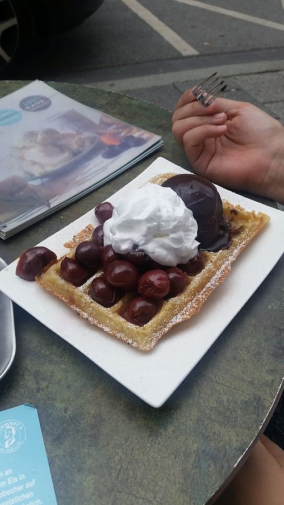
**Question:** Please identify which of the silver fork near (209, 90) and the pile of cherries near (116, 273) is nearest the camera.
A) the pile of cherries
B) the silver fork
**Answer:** A) the pile of cherries

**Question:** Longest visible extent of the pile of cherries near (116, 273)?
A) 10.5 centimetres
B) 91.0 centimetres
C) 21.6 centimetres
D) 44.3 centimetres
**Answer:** A) 10.5 centimetres

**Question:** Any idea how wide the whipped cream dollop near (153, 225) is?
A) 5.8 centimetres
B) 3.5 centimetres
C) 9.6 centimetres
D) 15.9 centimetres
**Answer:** A) 5.8 centimetres

